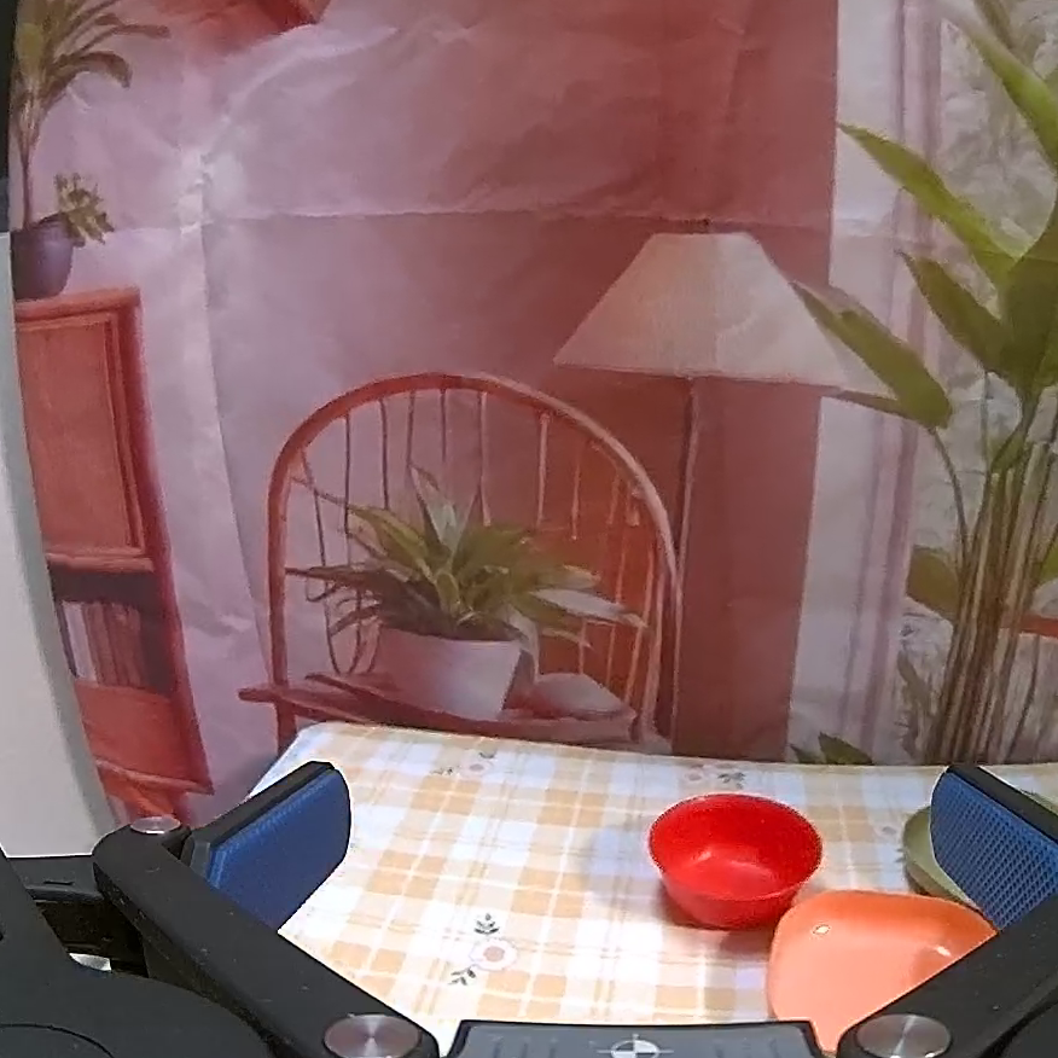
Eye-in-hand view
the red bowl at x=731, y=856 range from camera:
59.4 cm
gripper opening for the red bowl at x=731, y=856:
10.7 cm
